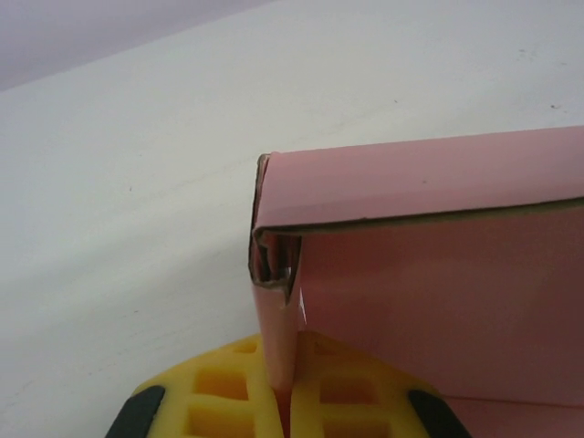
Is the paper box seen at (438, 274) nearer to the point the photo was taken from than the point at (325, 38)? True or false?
true
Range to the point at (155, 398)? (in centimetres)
6.2 cm
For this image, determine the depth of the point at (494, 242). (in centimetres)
9.3 cm
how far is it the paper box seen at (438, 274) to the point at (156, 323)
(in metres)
0.130 m
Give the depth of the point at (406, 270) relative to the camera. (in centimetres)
10.1 cm
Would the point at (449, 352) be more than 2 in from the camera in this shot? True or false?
true
